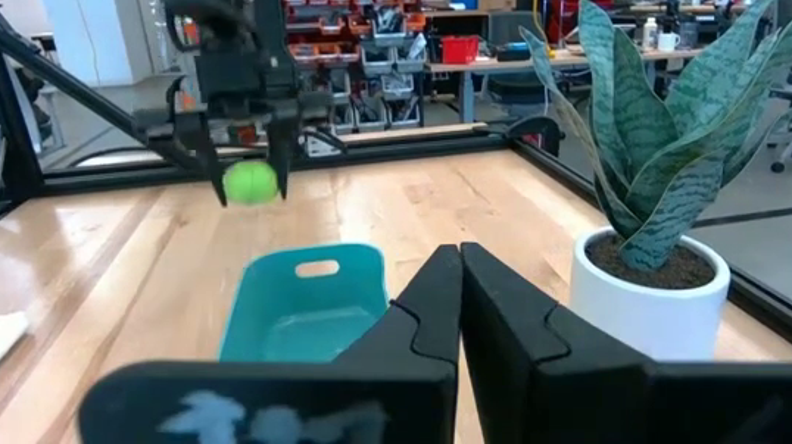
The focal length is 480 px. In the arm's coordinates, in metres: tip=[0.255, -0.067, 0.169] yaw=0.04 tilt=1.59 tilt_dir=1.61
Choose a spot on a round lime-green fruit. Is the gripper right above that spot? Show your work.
Round lime-green fruit: at (249, 177)
Where the gripper would land: below the picture
Offset right in the picture ≈ -0.158 m
Offset up in the picture ≈ 0.306 m
Picture right, in the arm's axes = (cos(yaw), sin(yaw)) = (cos(0.04), sin(0.04)) = (0.999, 0.040)
Picture up, in the arm's axes = (-sin(yaw), cos(yaw)) = (-0.040, 0.999)
Move = offset right · picture right + offset up · picture up = -0.158 · (0.999, 0.040) + 0.306 · (-0.040, 0.999) = (-0.170, 0.299) m
Goal = tip + move = (0.255, -0.067) + (-0.170, 0.299) = (0.085, 0.232) m
Length of the move = √((-0.170)² + 0.299²) = 0.344 m
Lined up (within 0.02 m)? 0.344 ≥ 0.02, so no
